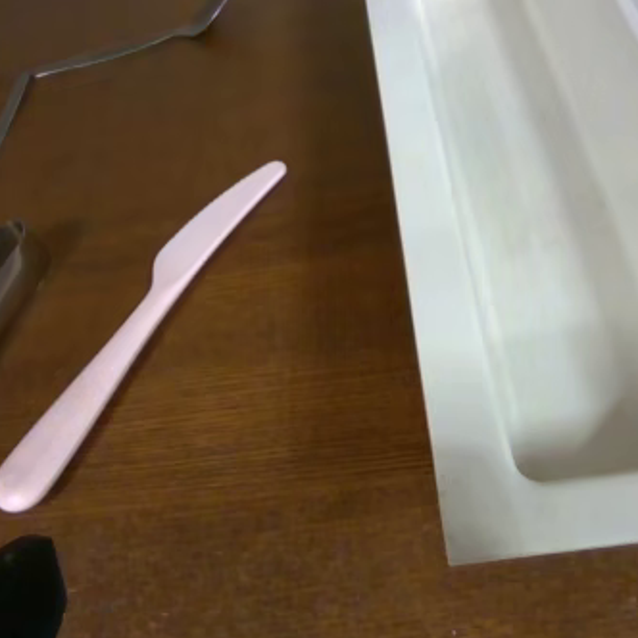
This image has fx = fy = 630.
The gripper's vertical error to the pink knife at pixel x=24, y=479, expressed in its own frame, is 6 cm down.
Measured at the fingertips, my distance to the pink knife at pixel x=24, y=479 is 17 cm.
